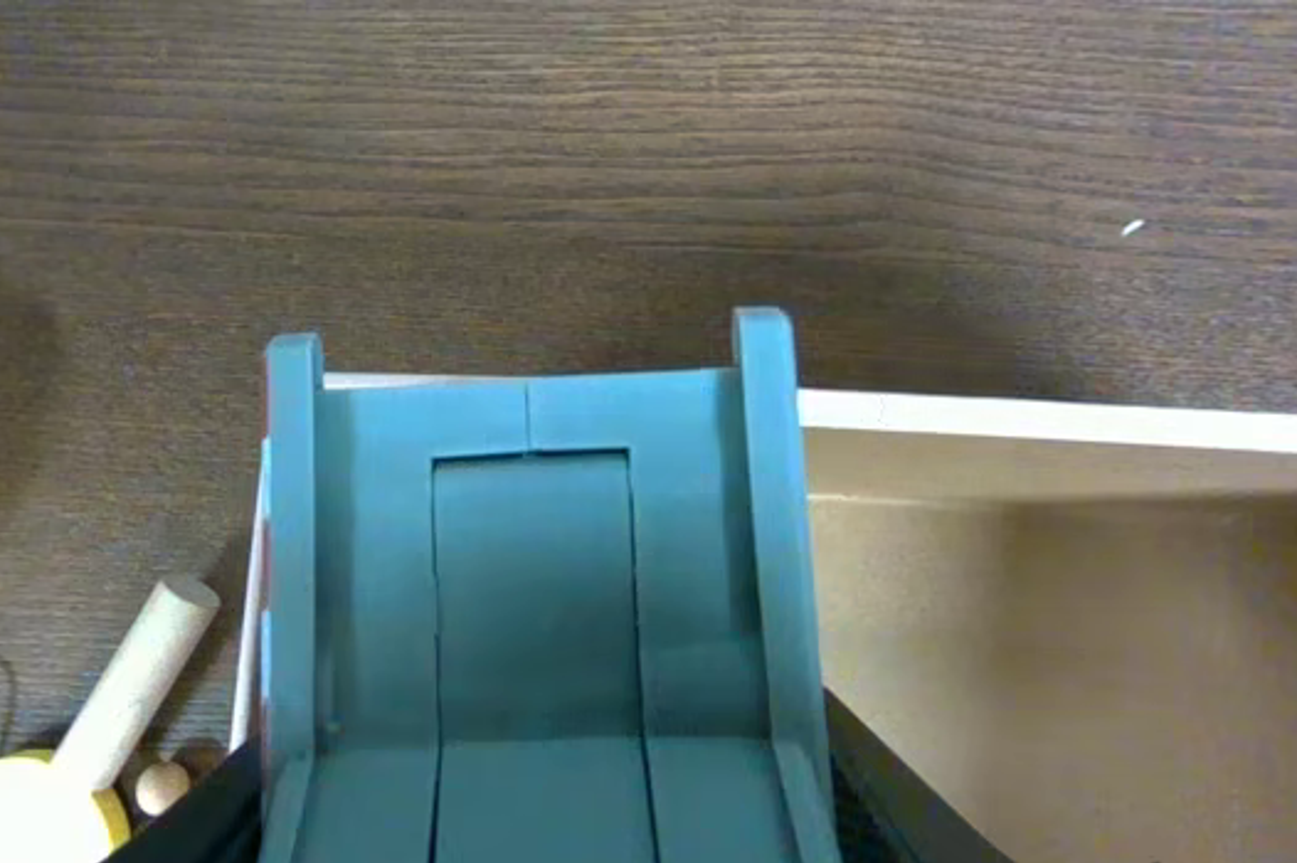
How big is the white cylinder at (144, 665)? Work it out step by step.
Real size ≈ 5.5 cm
Edges: (74, 782), (196, 582)
Size in the image = √((196 - 74)² + (782 - 582)²) = 234 px
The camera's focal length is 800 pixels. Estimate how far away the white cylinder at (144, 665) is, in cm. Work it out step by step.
Distance from the camera = focal length × real size / size in the image = 800 × 5.5 / 234 = 18.8 cm
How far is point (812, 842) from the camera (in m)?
0.07
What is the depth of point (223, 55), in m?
0.23
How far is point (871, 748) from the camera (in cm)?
7.6
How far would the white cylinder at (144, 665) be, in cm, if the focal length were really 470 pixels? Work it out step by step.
Distance from the camera = focal length × real size / size in the image = 470 × 5.5 / 234 = 11.0 cm
